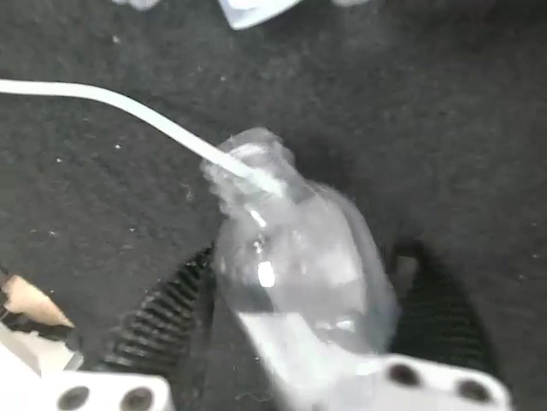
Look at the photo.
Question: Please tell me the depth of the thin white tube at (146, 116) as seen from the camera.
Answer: The thin white tube at (146, 116) sits about 10.9 centimeters away.

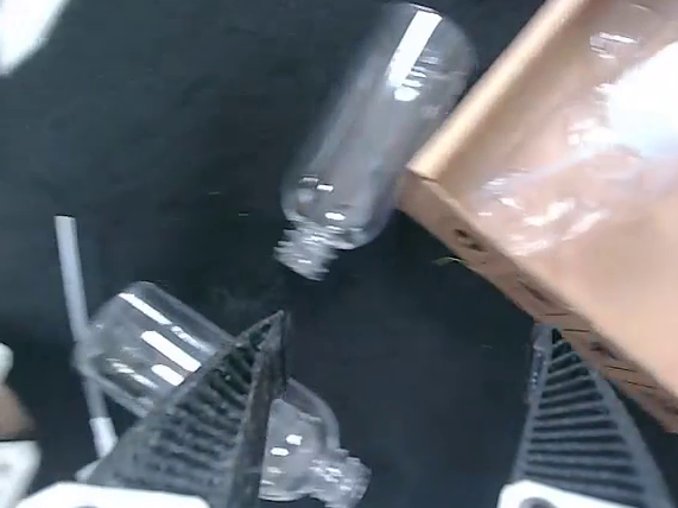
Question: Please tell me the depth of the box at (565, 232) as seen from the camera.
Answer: The box at (565, 232) sits about 23.3 centimeters away.

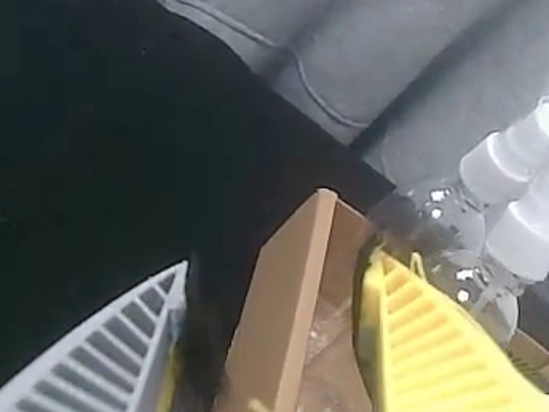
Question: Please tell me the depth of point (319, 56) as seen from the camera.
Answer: Point (319, 56) sits about 61.4 centimeters away.

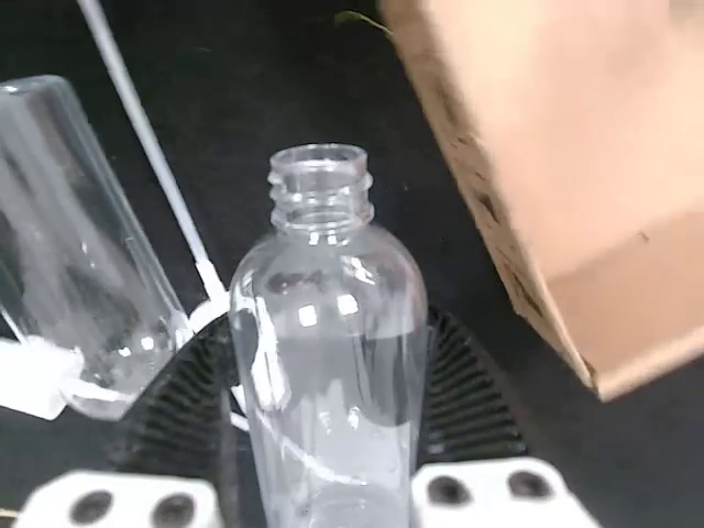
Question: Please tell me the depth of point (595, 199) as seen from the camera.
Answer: Point (595, 199) sits about 17.3 centimeters away.

